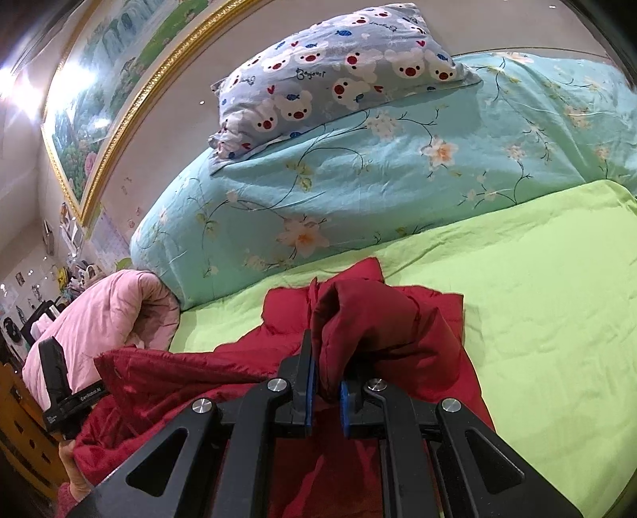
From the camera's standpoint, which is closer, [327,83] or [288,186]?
[327,83]

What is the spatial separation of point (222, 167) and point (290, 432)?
1.781ft

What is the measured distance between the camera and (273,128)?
0.436 metres

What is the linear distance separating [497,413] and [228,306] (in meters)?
0.677

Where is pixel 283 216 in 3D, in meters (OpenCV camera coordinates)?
(-0.082, -0.116, 0.499)

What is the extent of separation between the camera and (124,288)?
0.618 metres

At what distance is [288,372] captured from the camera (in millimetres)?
86

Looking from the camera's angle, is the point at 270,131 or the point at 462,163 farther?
the point at 270,131

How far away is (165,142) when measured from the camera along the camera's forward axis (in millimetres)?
686

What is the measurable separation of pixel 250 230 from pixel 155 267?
0.439 meters

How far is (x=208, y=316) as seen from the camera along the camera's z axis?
27.58 inches

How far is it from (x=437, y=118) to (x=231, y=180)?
44.6cm

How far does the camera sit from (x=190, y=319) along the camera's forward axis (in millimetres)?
745

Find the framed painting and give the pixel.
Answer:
(104,99)

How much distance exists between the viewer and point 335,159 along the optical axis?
434mm

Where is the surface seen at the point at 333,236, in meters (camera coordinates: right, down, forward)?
(0.023, -0.075, 0.512)

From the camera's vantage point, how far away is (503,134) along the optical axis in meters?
0.333

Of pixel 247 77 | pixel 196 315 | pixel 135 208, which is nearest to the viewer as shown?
pixel 247 77
